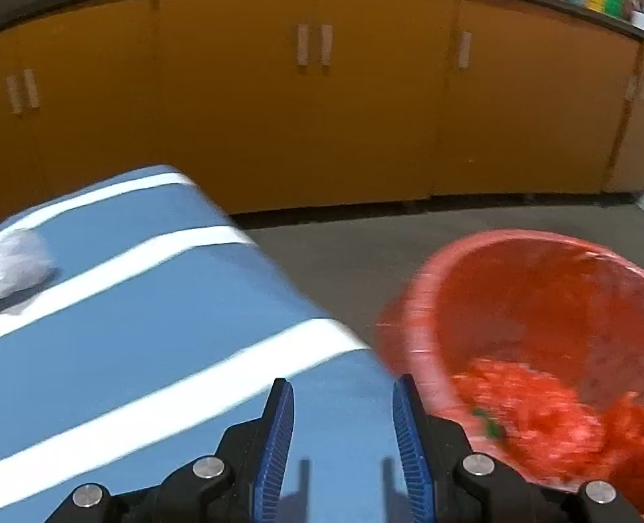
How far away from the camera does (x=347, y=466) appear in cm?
16.9

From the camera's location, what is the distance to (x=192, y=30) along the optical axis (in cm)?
82.7

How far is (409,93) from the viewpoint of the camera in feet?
3.378

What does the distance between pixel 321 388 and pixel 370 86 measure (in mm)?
963

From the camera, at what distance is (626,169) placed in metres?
1.289

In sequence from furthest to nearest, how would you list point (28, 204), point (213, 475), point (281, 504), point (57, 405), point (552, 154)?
point (552, 154), point (28, 204), point (57, 405), point (281, 504), point (213, 475)

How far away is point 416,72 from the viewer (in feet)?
3.253

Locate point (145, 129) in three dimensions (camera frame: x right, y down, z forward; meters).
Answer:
(-0.455, -0.344, 0.948)

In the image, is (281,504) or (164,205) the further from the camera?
(164,205)

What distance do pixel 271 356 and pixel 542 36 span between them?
1.233 metres

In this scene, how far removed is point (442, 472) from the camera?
7.0 cm

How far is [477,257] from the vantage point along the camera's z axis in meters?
0.312

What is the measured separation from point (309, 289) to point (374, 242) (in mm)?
266

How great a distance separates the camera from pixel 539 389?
0.916ft

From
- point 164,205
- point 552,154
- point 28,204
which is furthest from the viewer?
point 552,154

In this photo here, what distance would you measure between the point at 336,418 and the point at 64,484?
144 mm

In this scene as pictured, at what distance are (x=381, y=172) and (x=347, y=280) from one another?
0.352 meters

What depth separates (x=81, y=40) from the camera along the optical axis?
0.762m

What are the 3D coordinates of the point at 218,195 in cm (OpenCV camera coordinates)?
(-29.2, -18.7, 111.7)

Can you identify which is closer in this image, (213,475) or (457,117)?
(213,475)

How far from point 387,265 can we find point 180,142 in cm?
64.3

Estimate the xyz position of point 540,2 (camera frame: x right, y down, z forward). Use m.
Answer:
(0.613, -0.763, 0.884)

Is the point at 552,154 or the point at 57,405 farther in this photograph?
the point at 552,154
